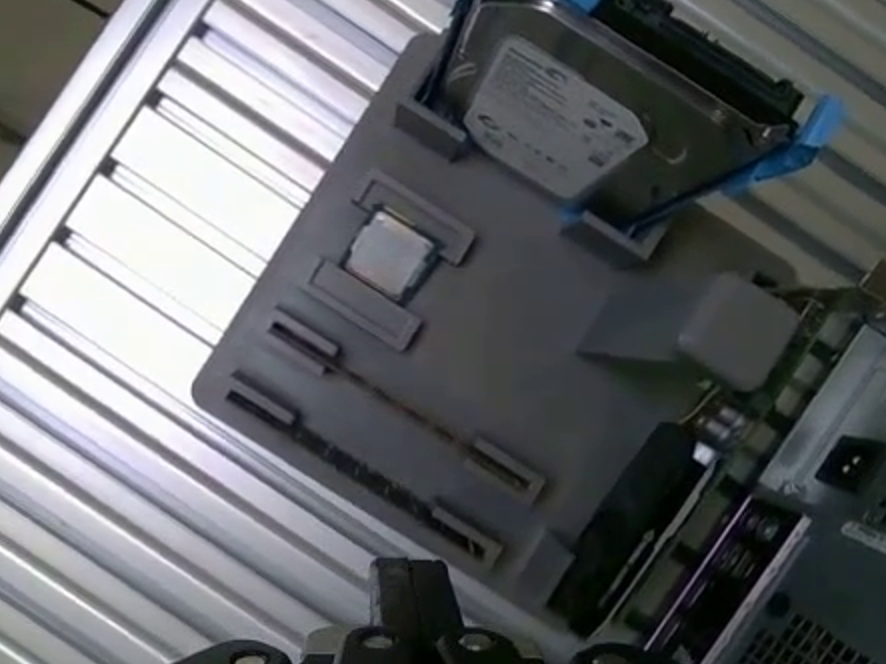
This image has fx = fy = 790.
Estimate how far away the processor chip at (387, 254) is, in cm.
36.9
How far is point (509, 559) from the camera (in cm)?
37.1
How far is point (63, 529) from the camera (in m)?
0.378
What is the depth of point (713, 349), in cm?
23.5
